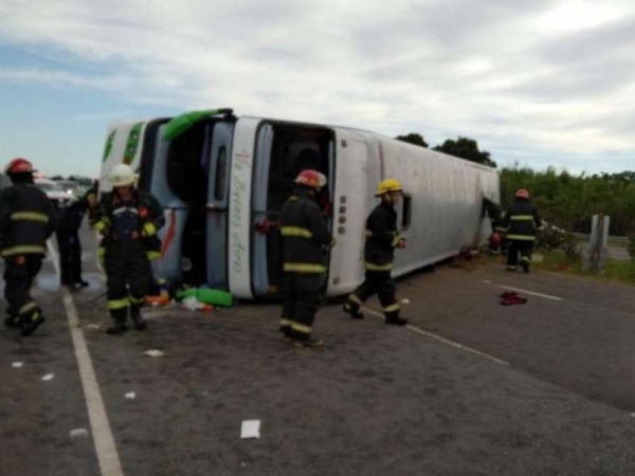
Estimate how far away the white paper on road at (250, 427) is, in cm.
429.3
